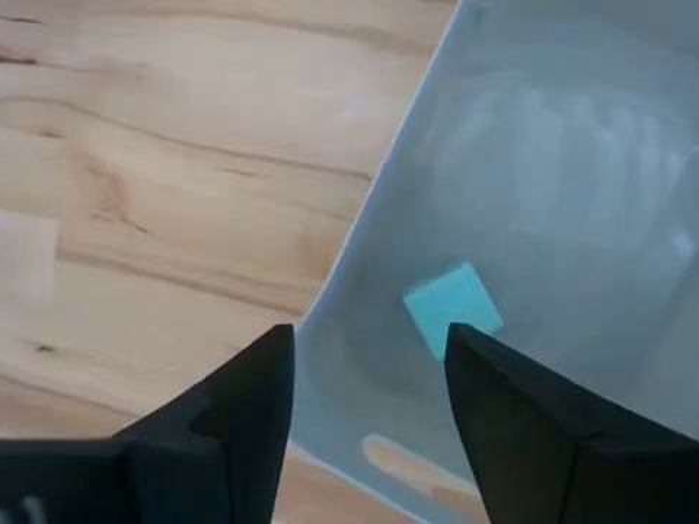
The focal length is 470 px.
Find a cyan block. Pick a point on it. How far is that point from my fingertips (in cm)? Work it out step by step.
Where the fingertips would meet: at (373, 348), depth ≈ 10.9 cm
Cyan block: at (449, 299), depth ≈ 20.6 cm
Ahead = object depth − fingertip depth = 20.6 − 10.9 = 9.7 cm
Right of the fingertips ≈ 4.2 cm
Down from the fingertips ≈ -0.5 cm
Total distance = √(ahead² + right² + down²) = √(9.7² + 4.2² + (-0.5)²) = 10.6 cm
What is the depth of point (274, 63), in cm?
22.3
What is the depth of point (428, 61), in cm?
20.9
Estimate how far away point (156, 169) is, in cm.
24.1
